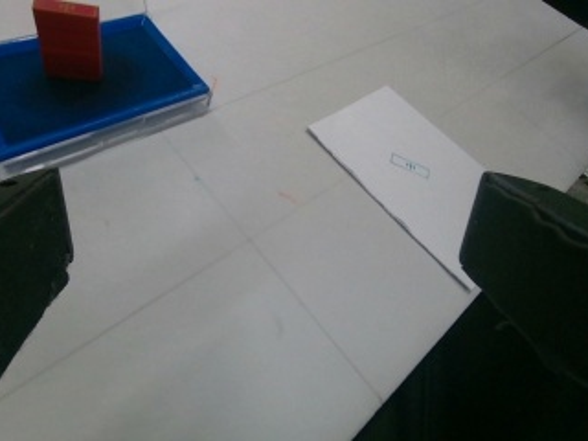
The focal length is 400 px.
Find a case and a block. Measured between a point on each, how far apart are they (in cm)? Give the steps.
Case: at (48, 120), depth ≈ 21.9 cm
Block: at (67, 21), depth ≈ 21.0 cm
Difference across the image ≈ 5.2 cm
Depth difference = 21.9 − 21.0 = 0.9 cm
Distance = √(difference across the image² + depth difference²) = √(5.2² + 0.9²) = 5.3 cm
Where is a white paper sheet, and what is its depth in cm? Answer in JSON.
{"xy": [405, 160], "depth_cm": 29.0}
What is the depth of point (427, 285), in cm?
23.7
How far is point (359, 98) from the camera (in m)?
0.316
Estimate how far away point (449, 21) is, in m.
0.422
